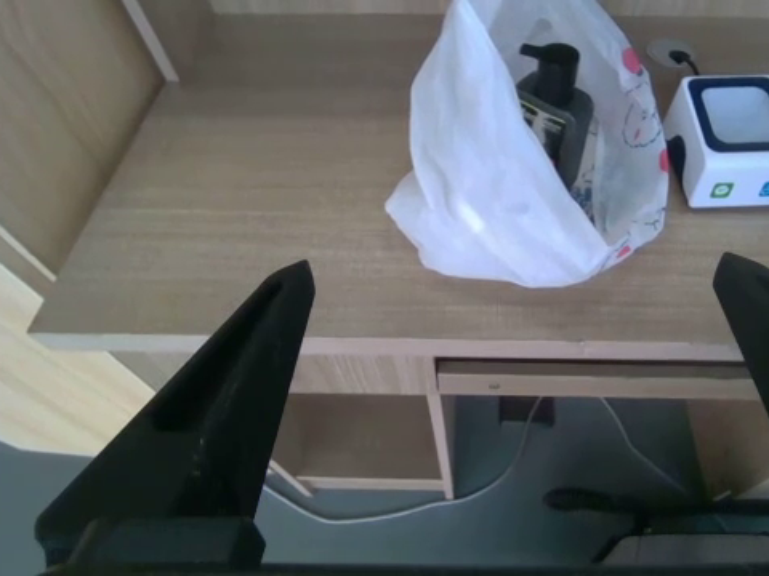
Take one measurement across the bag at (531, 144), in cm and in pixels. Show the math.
Physical size ≈ 21.9 cm
Endpoints: (410, 144), (664, 144)
Apparent size = 664 − 410 = 254 px
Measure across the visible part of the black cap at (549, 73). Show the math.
Physical size ≈ 4.4 cm
Endpoints: (549, 44), (549, 104)
Apparent size = 104 − 44 = 60 px
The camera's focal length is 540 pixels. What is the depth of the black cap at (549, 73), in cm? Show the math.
Distance = focal length × physical size ÷ apparent size = 540 × 4.4 ÷ 60 = 39.6 cm
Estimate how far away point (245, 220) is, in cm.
47.9
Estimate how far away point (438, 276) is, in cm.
44.6
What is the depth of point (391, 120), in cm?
55.9
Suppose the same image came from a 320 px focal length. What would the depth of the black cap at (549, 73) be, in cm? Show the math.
Distance = focal length × physical size ÷ apparent size = 320 × 4.4 ÷ 60 = 23.5 cm
